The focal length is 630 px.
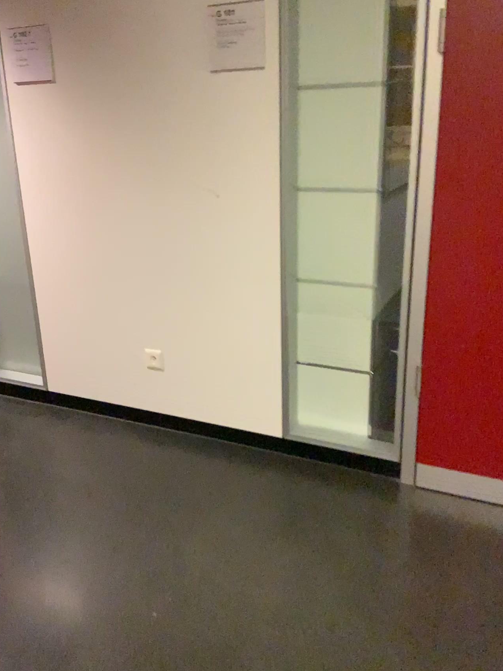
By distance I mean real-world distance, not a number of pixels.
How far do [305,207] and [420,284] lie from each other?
52cm

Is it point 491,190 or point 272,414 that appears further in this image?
point 272,414

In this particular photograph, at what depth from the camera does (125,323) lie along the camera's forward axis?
273 cm

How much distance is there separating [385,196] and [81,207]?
1.27 m

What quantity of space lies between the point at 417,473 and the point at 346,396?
39cm

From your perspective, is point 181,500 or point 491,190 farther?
point 181,500

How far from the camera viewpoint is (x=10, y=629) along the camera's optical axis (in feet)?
5.75

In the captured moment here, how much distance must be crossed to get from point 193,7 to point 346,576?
196 centimetres

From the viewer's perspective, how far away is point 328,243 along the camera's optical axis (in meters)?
2.34

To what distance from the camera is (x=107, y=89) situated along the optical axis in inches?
94.4

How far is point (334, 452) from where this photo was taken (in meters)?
2.51

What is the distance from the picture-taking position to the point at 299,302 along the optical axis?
246 cm

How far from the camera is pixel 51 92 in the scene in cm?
251

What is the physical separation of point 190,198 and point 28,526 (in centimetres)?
133

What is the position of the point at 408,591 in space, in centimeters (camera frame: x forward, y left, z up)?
(188, -46, -75)

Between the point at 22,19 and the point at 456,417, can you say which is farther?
the point at 22,19

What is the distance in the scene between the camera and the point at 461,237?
6.67ft

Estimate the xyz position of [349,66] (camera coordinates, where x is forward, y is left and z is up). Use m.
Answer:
(2.10, -0.33, 0.91)

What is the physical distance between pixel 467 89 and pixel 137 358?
169 centimetres

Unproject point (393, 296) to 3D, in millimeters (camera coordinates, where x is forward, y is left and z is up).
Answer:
(2325, -526, 145)

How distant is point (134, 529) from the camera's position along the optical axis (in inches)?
85.5

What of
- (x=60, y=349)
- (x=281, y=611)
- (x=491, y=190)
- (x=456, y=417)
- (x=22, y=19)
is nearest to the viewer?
(x=281, y=611)

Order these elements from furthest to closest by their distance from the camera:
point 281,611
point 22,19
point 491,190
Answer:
point 22,19
point 491,190
point 281,611
